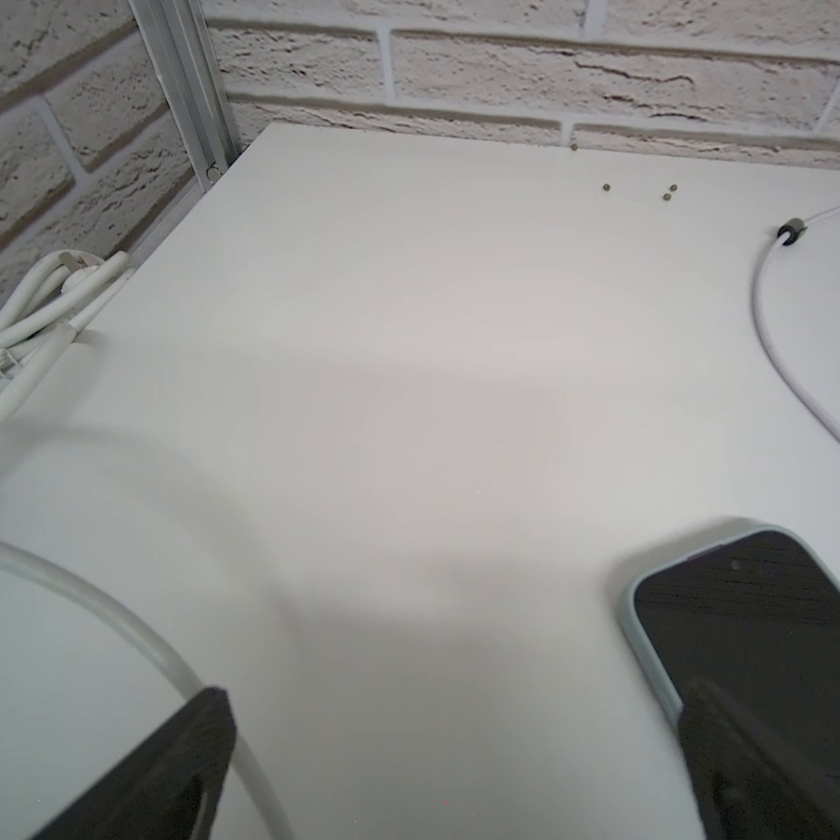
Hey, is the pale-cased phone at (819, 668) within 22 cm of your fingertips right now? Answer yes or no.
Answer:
Yes
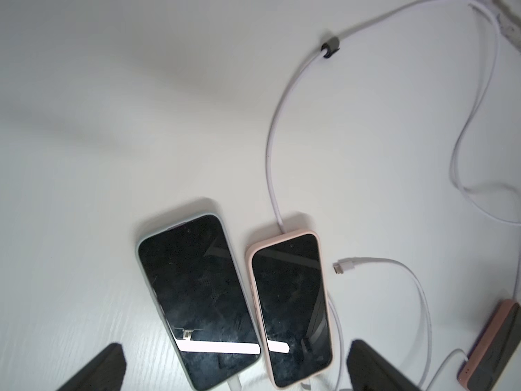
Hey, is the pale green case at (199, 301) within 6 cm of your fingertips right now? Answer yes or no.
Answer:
No
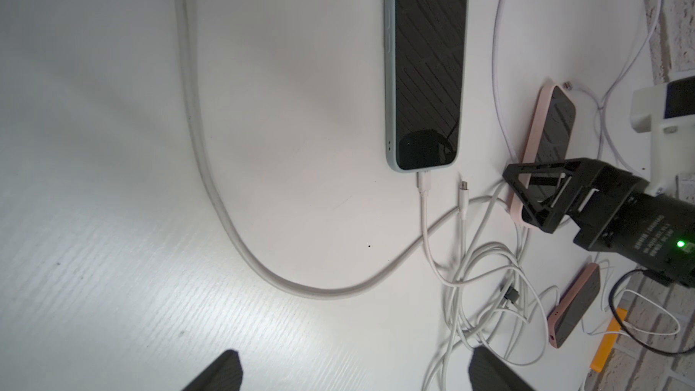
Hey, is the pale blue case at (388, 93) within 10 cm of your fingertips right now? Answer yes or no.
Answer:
No
